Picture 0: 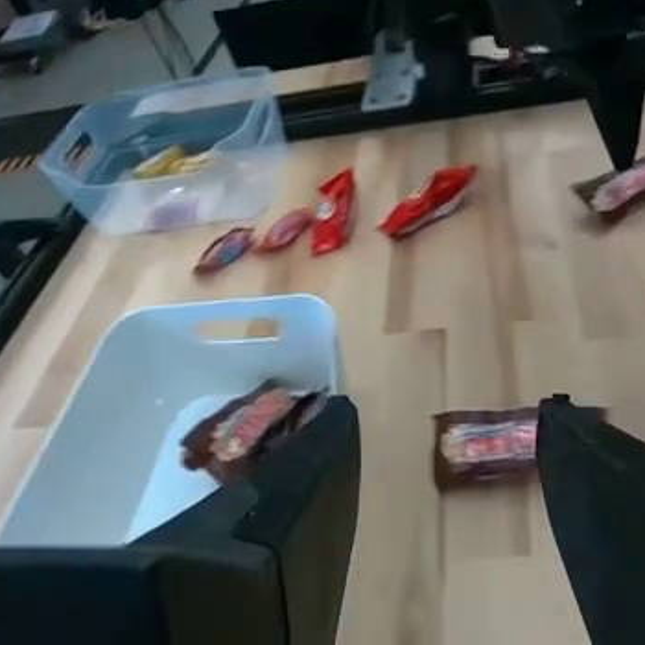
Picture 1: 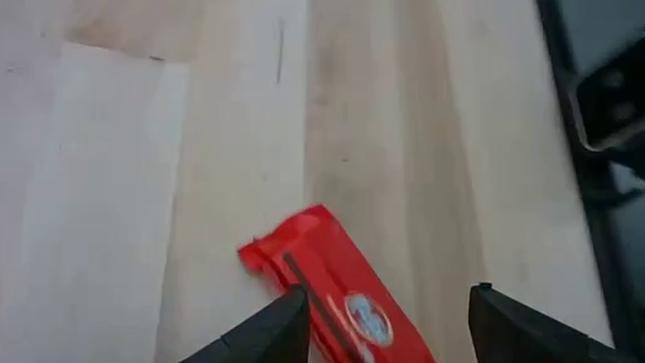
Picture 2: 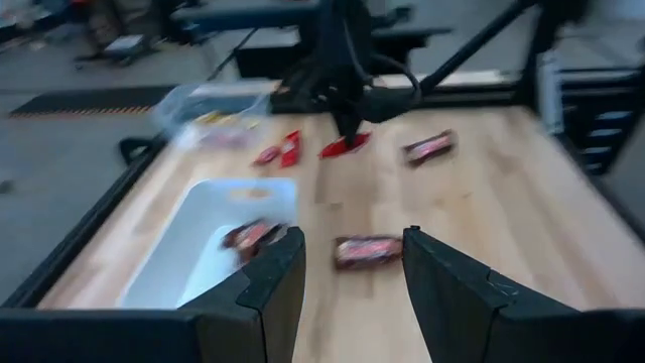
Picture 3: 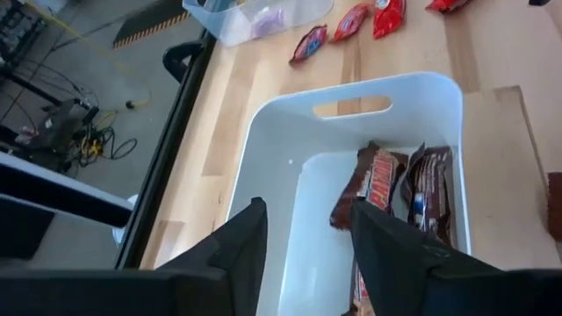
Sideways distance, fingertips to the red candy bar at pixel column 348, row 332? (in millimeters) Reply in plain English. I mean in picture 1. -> The left/right gap between the gripper fingers and the red candy bar at pixel column 348, row 332 measures 12 mm to the left.
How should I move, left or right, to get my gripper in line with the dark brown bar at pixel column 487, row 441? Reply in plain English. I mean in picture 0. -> Relative to the gripper, the dark brown bar at pixel column 487, row 441 is on the right.
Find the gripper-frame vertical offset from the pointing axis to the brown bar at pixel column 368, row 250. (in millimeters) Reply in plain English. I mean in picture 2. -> For the arm to point straight at the brown bar at pixel column 368, row 250, its up/down shift in the gripper's own frame is 148 mm down.
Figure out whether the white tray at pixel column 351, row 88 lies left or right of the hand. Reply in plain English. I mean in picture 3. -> The side of the gripper that the white tray at pixel column 351, row 88 is on is the right.
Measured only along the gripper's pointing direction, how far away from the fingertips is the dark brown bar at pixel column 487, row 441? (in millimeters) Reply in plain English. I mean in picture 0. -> The fingertips would draw even with the dark brown bar at pixel column 487, row 441 after a forward move of 172 mm.
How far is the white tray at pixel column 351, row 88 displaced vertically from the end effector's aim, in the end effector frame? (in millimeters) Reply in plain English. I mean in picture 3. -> In the end effector's frame, the white tray at pixel column 351, row 88's up/down displacement from the approach line is 36 mm up.
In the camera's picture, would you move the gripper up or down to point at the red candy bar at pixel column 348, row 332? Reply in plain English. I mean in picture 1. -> To be aimed dead at the red candy bar at pixel column 348, row 332, I should move in my camera view down.
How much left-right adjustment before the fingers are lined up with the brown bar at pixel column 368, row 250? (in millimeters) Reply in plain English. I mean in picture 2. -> Measured sideways from the fingers, the position of the brown bar at pixel column 368, row 250 is 39 mm to the right.
